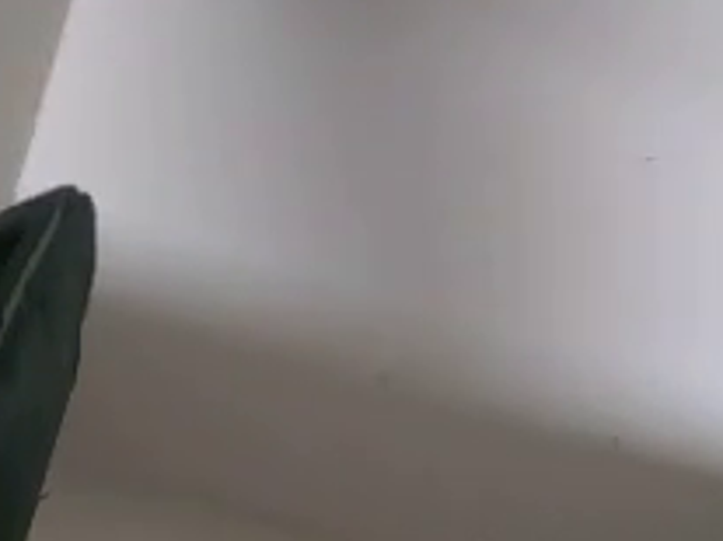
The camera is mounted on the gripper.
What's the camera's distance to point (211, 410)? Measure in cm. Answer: 39.2 centimeters, roughly.
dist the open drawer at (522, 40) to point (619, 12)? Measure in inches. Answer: About 1.4 inches, straight-line.
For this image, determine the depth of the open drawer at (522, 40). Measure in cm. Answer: Looks like 38.4 centimeters.
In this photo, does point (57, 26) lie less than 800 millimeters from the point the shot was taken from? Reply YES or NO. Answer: YES
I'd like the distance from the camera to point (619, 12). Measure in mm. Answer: About 382 millimeters.
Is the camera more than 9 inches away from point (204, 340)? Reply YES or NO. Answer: YES
